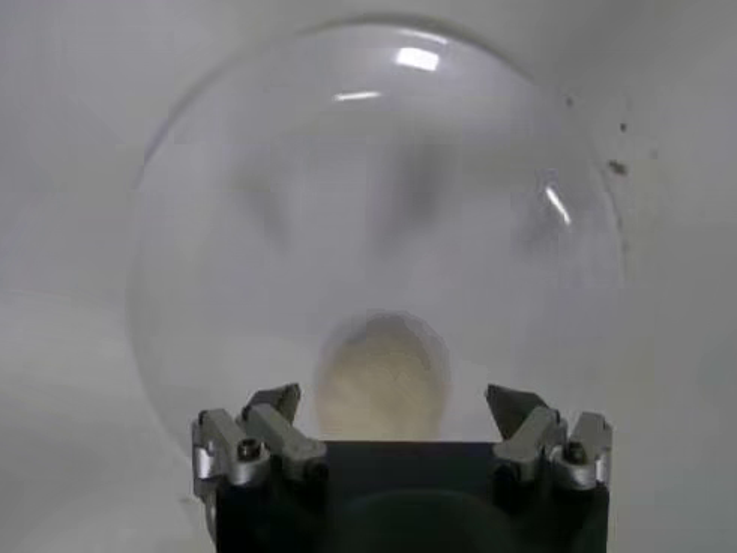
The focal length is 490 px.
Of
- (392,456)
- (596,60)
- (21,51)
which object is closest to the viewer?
(392,456)

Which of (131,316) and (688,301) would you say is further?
(688,301)

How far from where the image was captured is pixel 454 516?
12.8cm

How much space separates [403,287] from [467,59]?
14.7cm

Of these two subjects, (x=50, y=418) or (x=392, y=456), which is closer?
(x=392, y=456)

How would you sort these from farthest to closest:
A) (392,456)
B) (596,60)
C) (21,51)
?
1. (596,60)
2. (21,51)
3. (392,456)

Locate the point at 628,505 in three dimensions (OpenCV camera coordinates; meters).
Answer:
(0.188, 0.165, 0.350)

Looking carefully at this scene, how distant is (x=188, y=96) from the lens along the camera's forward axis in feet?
1.028

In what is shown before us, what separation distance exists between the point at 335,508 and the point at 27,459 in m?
0.275

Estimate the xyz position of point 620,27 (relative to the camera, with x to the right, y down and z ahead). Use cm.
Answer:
(17.7, -17.4, 34.1)

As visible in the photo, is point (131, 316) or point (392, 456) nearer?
point (392, 456)

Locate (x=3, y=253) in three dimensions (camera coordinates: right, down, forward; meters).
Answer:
(-0.227, -0.014, 0.304)

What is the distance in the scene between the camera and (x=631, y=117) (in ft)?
1.128

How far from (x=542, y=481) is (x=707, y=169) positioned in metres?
0.312

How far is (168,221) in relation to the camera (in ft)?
0.994

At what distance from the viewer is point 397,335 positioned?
0.326 metres

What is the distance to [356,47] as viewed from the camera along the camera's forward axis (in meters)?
0.294

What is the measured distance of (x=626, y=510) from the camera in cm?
35.0

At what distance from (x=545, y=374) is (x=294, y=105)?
23.8 cm

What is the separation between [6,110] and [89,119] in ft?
0.161

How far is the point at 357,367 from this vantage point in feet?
1.062

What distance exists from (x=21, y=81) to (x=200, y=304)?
0.577 feet

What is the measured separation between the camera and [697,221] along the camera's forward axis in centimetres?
35.1
